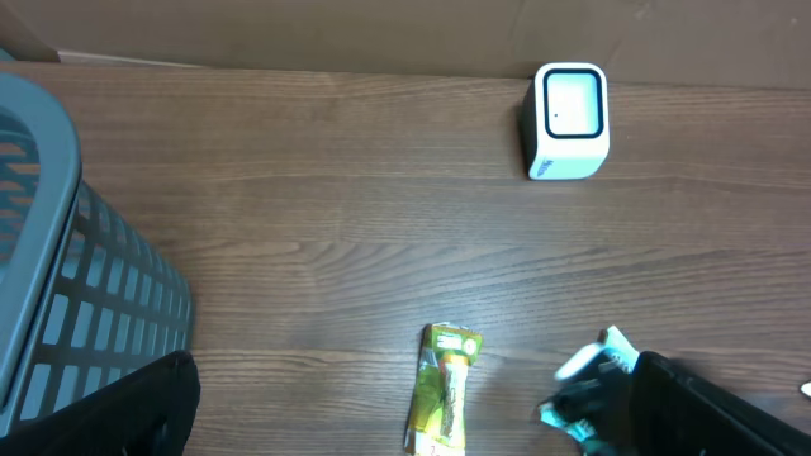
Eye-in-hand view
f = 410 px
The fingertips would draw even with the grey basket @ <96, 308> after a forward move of 5 inches.
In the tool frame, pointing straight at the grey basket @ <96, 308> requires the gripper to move down.
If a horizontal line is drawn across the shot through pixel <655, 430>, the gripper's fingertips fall above it.
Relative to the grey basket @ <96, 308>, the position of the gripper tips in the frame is lower.
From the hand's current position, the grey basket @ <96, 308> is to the left.
